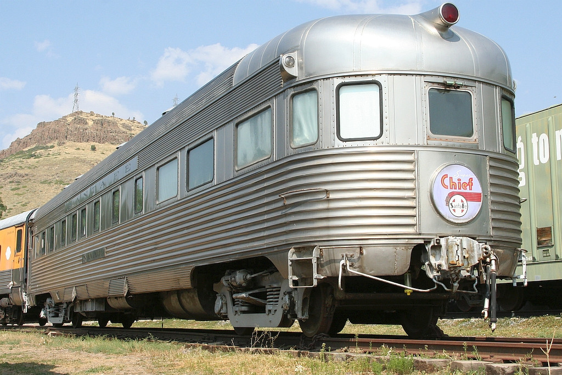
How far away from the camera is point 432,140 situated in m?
7.24

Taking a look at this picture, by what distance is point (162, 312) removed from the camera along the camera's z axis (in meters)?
13.2

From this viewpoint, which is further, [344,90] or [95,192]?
[95,192]

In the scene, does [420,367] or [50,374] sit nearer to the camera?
[420,367]

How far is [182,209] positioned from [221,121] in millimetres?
1665

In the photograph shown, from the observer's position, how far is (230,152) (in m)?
8.89

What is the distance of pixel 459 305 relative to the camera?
11.3 m

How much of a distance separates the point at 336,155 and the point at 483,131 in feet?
5.84

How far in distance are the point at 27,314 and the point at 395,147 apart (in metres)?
18.7

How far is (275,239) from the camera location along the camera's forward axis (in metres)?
7.63

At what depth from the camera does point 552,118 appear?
42.8ft

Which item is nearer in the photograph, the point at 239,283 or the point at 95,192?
the point at 239,283

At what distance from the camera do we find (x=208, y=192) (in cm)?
931

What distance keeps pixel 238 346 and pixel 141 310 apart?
498 centimetres

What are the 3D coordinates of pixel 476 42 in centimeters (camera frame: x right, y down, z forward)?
(238, -176, 785)

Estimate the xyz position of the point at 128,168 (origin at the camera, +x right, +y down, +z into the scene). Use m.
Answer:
(-3.07, -0.39, 12.98)

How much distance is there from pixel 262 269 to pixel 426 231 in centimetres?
266

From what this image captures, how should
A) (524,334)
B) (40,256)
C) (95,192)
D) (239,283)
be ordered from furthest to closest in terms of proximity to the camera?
(40,256), (95,192), (524,334), (239,283)

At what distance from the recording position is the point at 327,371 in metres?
6.14

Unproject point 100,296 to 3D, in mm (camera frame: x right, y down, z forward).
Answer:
(-3849, 2325, 13766)

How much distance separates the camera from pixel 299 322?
8219mm

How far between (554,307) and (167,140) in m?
9.49

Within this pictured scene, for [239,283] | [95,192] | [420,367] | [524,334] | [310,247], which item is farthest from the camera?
[95,192]
